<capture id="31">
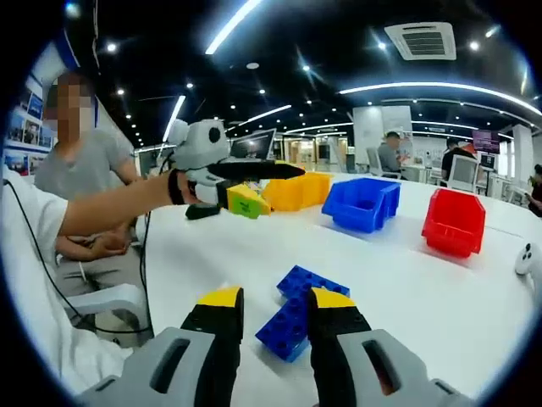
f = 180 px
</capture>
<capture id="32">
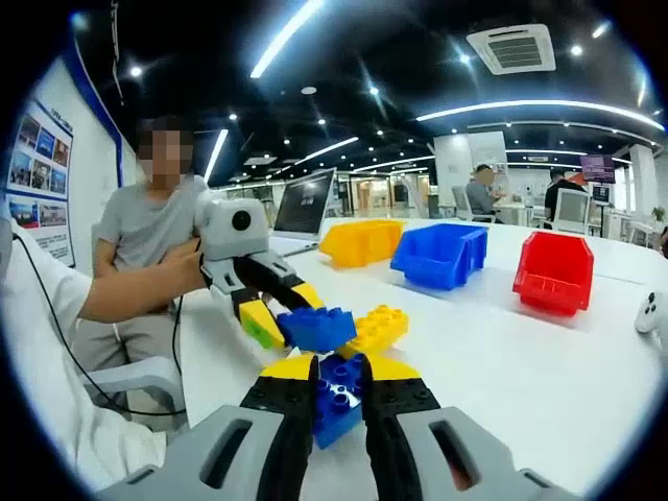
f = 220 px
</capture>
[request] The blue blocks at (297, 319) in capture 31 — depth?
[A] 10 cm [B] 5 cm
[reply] A
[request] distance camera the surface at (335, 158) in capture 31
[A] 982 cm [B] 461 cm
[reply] B
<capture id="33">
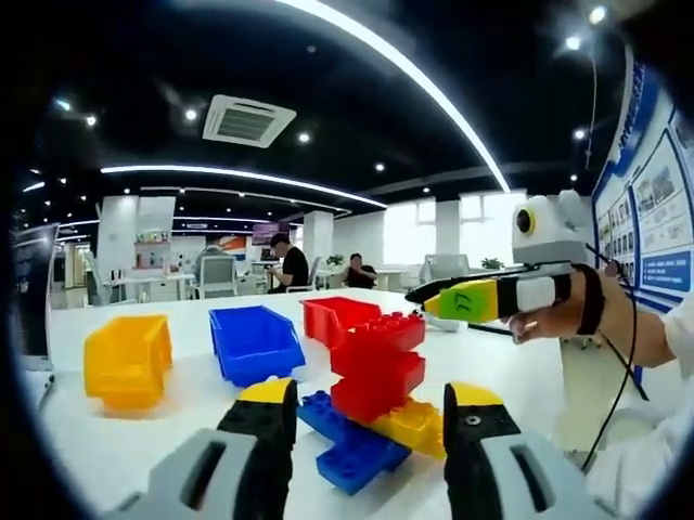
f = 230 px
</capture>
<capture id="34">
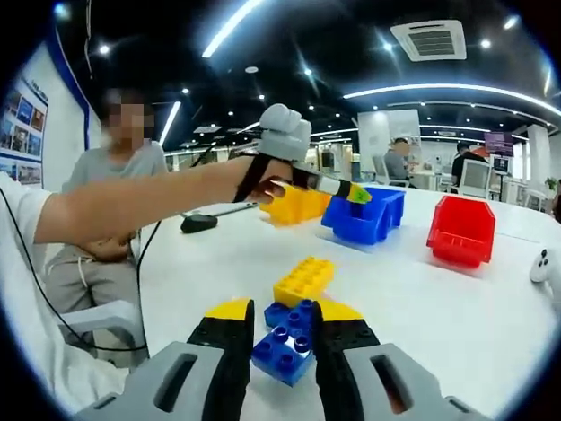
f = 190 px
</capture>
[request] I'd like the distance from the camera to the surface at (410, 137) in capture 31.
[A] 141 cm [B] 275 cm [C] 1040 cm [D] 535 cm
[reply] B
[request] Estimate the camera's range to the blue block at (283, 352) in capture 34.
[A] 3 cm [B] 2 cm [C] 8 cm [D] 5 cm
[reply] C
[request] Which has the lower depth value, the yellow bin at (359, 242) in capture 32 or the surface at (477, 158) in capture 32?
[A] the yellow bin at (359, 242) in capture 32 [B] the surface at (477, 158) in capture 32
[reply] A
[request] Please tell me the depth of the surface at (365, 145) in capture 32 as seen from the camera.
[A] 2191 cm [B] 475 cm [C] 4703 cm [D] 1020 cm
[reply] B
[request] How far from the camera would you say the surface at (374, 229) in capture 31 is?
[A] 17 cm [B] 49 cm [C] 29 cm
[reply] C
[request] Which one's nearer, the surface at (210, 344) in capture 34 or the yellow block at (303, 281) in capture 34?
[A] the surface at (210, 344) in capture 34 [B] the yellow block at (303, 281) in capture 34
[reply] A
